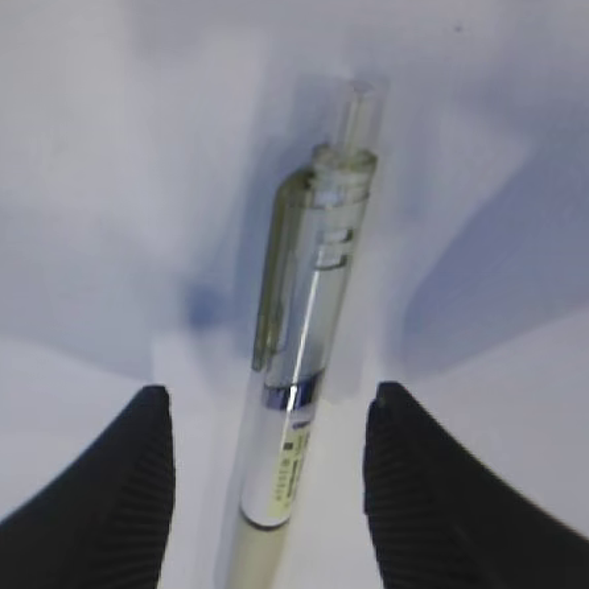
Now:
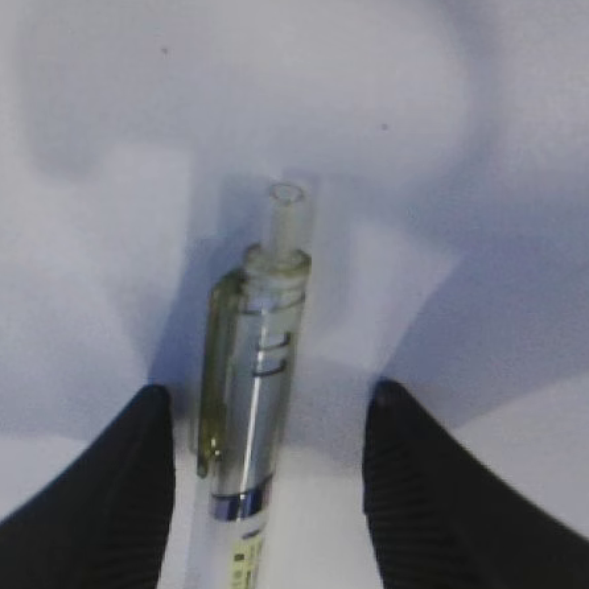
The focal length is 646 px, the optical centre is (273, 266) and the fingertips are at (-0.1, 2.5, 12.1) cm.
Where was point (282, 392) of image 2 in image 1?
[340, 287]
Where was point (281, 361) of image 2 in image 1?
[342, 256]
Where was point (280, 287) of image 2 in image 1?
[347, 182]
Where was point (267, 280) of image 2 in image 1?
[335, 175]
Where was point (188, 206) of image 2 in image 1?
[261, 101]
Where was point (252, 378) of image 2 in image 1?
[312, 272]
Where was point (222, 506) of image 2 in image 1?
[274, 396]
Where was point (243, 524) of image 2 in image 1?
[294, 415]
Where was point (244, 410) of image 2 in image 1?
[302, 302]
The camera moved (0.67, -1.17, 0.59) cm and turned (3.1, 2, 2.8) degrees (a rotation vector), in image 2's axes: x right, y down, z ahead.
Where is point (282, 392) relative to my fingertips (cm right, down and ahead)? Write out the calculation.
In image 1: (340, 287)
Lens distortion: small
Corrected for the turn = (340, 287) rotated by (-3.1, -2, -2.8) degrees = (319, 319)
Disparity in y = 319 - 392 = -73 px
Pixels from centre = 319 - 266 = 53 px
Depth = (focal length · move down - pixels from centre · move ahead) / disparity = (646 · (-1.17) - 53 · 0.59) / (-73) = (-755.82 - 31.27) / (-73) = -787.09 / (-73) = 10.8 cm
Right of the camera = (x - centre x) · depth / focal length = (282 - 273) · 10.8 / 646 = 0.2 cm
Down from the camera = (y - centre y) · depth / focal length = (392 - 266) · 10.8 / 646 = 2.1 cm
Offset = (right, down, depth) - fingertips = (0.2, 2.1, 10.8) - (-0.1, 2.5, 12.1) = (0.3, -0.4, -1.3) cm
Between the fingers? yes
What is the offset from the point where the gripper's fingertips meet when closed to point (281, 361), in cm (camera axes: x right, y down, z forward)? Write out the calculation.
In image 1: (342, 256)
Lens distortion: small
Corrected for the turn = (342, 256) rotated by (-3.1, -2, -2.8) degrees = (320, 288)
Disparity in y = 288 - 361 = -73 px
Pixels from centre = 288 - 266 = 22 px
Depth = (focal length · move down - pixels from centre · move ahead) / disparity = (646 · (-1.17) - 22 · 0.59) / (-73) = (-755.82 - 12.98) / (-73) = -768.8 / (-73) = 10.5 cm
Right of the camera = (x - centre x) · depth / focal length = (281 - 273) · 10.5 / 646 = 0.1 cm
Down from the camera = (y - centre y) · depth / focal length = (361 - 266) · 10.5 / 646 = 1.5 cm
Offset = (right, down, depth) - fingertips = (0.1, 1.5, 10.5) - (-0.1, 2.5, 12.1) = (0.2, -1.0, -1.6) cm
Between the fingers? maybe
